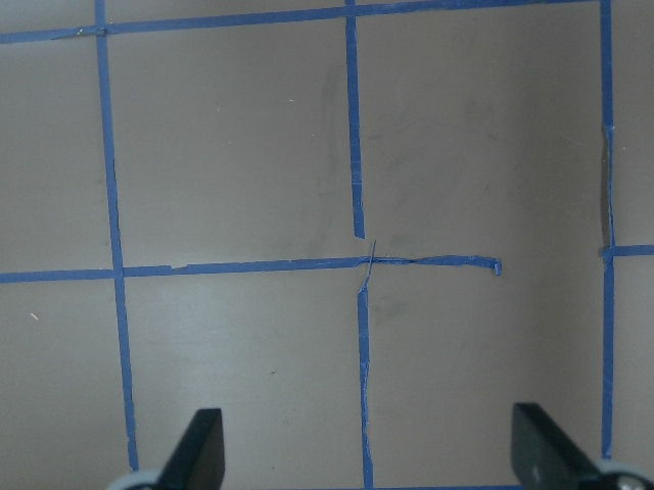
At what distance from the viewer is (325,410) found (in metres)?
0.480

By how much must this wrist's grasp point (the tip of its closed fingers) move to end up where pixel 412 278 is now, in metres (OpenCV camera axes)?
(0.070, -0.027, 0.303)

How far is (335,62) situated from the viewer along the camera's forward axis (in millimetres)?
449

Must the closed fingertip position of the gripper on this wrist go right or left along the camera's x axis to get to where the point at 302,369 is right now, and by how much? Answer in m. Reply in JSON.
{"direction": "left", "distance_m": 0.038}

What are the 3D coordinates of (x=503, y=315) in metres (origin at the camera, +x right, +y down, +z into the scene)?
(0.170, 0.068, 0.462)

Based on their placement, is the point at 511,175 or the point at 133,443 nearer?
the point at 511,175

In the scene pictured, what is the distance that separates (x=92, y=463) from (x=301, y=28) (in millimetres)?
493

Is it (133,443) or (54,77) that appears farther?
(133,443)

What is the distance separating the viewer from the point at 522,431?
137mm

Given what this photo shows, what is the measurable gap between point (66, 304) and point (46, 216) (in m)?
0.091

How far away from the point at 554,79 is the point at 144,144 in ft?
1.296

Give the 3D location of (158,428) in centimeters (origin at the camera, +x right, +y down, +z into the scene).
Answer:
(-17.5, 18.8, 49.1)

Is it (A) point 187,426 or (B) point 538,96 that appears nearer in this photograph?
(B) point 538,96

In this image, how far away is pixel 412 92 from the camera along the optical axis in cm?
44.8

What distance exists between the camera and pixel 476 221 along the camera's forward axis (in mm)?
455

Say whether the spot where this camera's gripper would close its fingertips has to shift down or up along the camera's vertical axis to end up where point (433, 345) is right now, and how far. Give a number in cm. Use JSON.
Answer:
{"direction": "down", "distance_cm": 4.0}

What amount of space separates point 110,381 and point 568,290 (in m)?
0.467

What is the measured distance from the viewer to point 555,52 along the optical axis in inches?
17.23

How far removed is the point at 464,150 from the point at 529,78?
0.089 m

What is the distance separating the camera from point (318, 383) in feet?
1.568

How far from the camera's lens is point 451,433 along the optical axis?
18.73 inches

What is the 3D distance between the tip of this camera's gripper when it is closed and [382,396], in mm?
331

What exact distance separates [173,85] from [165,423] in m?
0.341

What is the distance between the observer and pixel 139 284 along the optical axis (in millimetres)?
478

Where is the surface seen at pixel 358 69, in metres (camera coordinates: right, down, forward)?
(0.028, -0.167, 0.448)
